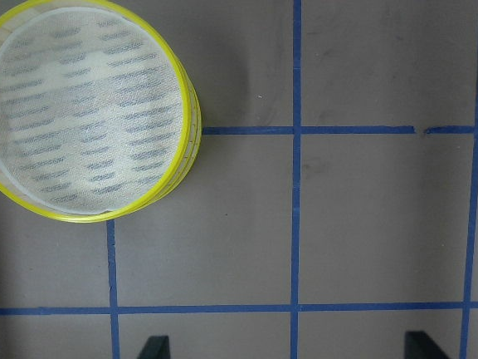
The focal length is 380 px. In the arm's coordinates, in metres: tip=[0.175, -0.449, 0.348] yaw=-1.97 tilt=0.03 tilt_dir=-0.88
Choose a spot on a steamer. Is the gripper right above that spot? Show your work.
Steamer: pixel (182, 92)
Going straight down, the gripper lands at: (262, 226)
Error right in the image ≈ -0.076 m
Error up in the image ≈ 0.148 m
Image right, in the arm's axes = (cos(yaw), sin(yaw)) = (cos(-1.97), sin(-1.97)) = (-0.389, -0.921)
Image up, in the arm's axes = (-sin(yaw), cos(yaw)) = (0.921, -0.389)
Move = error right * image right + error up * image up = -0.076 * (-0.389, -0.921) + 0.148 * (0.921, -0.389) = (0.166, 0.012) m
Goal = tip + move = (0.175, -0.449) + (0.166, 0.012) = (0.341, -0.437) m
Distance to move = sqrt(0.166^2 + 0.012^2) = 0.166 m
Lined up (within 0.02 m)? 0.166 >= 0.02, so no
